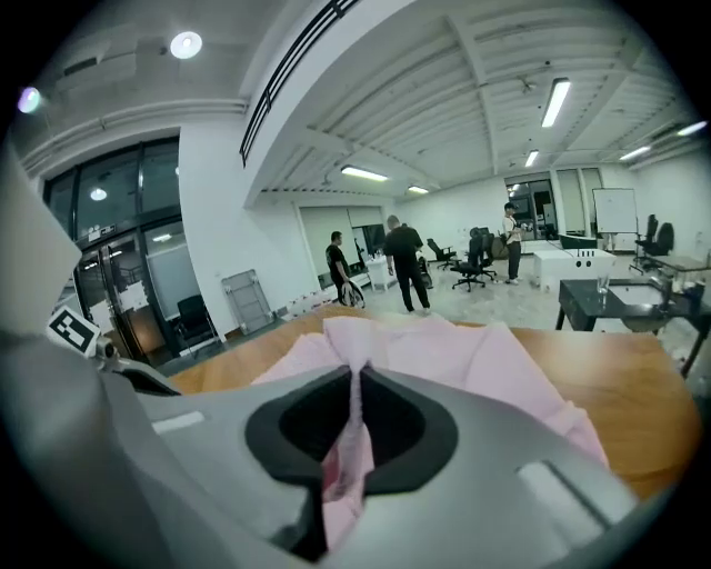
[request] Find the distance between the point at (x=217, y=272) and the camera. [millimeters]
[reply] about 2517 millimeters
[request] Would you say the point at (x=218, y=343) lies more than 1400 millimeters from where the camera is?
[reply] yep
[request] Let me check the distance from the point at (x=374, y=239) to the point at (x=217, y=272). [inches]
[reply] about 188.1 inches
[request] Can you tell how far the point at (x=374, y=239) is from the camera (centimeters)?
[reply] about 579.9 centimeters
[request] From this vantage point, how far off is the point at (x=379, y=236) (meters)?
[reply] about 5.976 meters
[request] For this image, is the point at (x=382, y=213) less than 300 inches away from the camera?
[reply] yep
